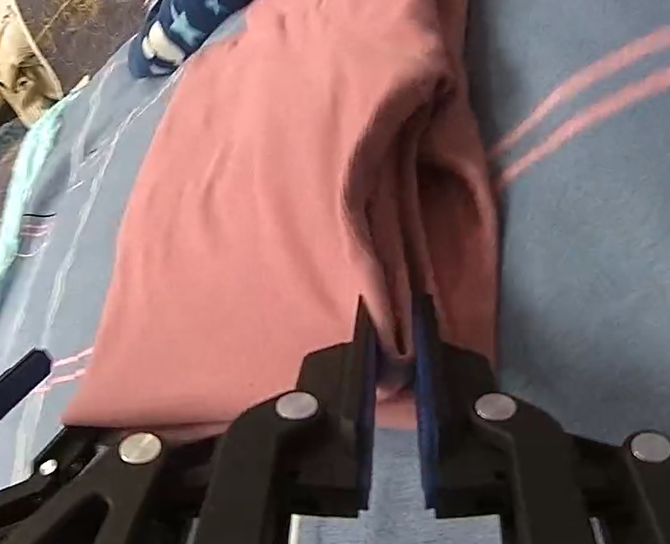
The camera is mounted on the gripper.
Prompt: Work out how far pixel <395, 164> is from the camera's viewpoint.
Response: It's 13.8 centimetres away.

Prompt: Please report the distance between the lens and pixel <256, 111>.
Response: Its depth is about 23.3 centimetres.

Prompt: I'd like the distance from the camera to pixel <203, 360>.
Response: Maybe 17.0 centimetres.

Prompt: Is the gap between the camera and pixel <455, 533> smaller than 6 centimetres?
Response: no

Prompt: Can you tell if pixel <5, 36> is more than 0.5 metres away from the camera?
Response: yes

